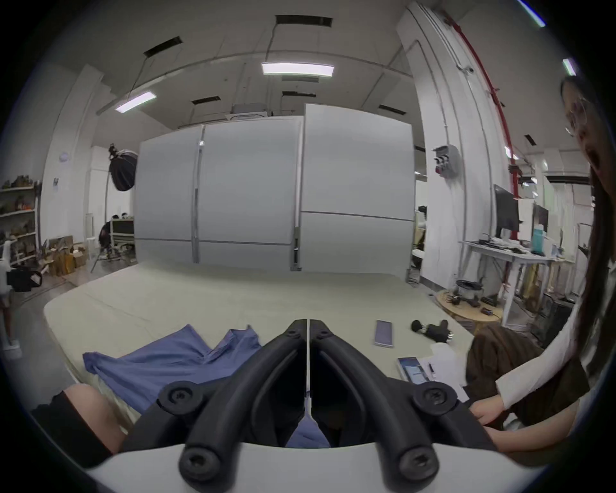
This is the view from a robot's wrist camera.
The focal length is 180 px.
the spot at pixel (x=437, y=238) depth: 2.01 metres
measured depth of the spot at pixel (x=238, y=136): 1.48 metres
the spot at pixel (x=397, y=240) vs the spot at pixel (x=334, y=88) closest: The spot at pixel (x=397, y=240)
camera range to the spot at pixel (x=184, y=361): 0.36 metres
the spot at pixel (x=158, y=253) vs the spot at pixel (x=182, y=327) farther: The spot at pixel (x=158, y=253)
